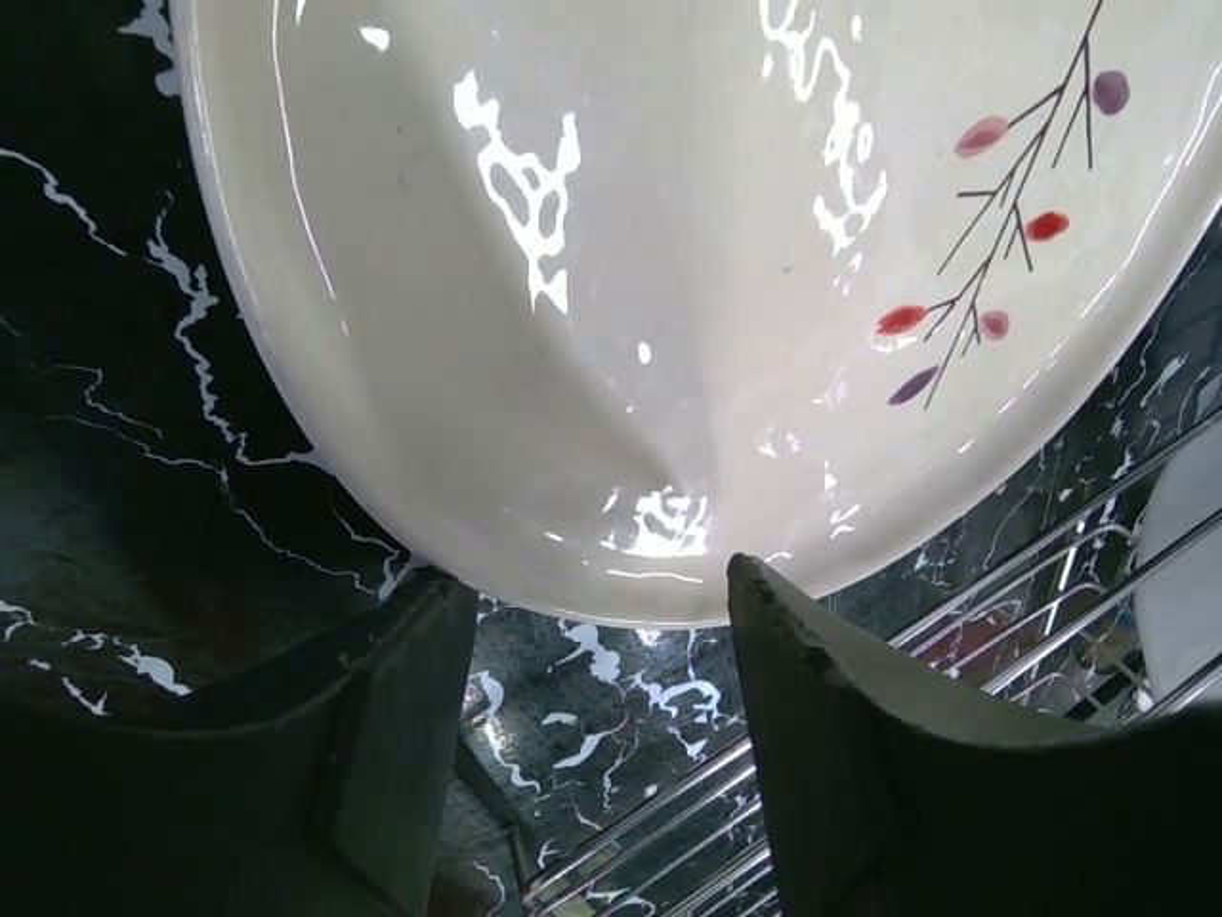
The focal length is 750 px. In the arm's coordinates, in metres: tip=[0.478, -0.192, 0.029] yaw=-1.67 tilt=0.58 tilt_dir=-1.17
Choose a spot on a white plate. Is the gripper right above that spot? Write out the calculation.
White plate: pixel (575, 262)
Spot straight below the gripper: (596, 552)
Error right in the image ≈ -0.003 m
Error up in the image ≈ 0.060 m
Image right, in the arm's axes = (cos(yaw), sin(yaw)) = (cos(-1.67), sin(-1.67)) = (-0.099, -0.995)
Image up, in the arm's axes = (-sin(yaw), cos(yaw)) = (0.995, -0.099)
Move = error right × image right + error up × image up = -0.003 × (-0.099, -0.995) + 0.060 × (0.995, -0.099) = (0.060, -0.003) m
Target = tip + move = (0.478, -0.192) + (0.060, -0.003) = (0.538, -0.195) m
Distance to move = √(0.060² + (-0.003)²) = 0.060 m
Lined up (within 0.02 m)? 0.060 ≥ 0.02, so no
